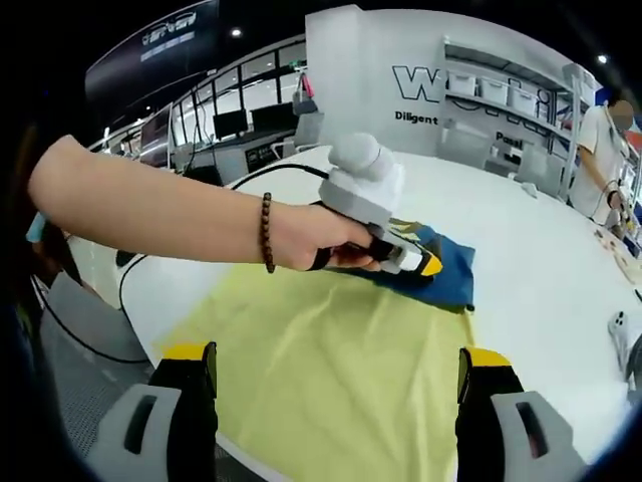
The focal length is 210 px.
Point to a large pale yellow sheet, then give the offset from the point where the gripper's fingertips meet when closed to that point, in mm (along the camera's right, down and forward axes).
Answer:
(331,351), offset (-13, 50, 78)

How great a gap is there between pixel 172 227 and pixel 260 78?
14.509 ft

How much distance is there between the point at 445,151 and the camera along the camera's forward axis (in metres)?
1.554

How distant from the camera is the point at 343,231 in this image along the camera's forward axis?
19.0cm

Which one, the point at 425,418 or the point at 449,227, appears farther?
the point at 449,227

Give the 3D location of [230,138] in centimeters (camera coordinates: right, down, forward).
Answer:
(-149.0, -165.2, 249.6)

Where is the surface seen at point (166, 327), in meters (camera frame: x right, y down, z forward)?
(-0.242, 0.110, 0.222)

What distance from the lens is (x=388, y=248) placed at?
0.673 feet

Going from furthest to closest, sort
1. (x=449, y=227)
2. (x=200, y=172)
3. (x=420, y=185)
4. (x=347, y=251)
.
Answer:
(x=200, y=172) > (x=420, y=185) > (x=449, y=227) > (x=347, y=251)

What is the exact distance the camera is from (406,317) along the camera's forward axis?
0.763ft

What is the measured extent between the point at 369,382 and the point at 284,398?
84mm

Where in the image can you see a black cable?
(259,173)

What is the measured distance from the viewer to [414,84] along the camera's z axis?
1.790m

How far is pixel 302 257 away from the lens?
186mm

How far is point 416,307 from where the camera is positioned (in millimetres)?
243

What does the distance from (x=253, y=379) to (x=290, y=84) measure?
158.35 inches

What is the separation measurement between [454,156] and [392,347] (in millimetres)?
1903

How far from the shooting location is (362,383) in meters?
0.176

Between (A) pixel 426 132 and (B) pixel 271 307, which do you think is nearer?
(B) pixel 271 307

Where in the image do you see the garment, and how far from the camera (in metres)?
(446, 281), 0.262 metres
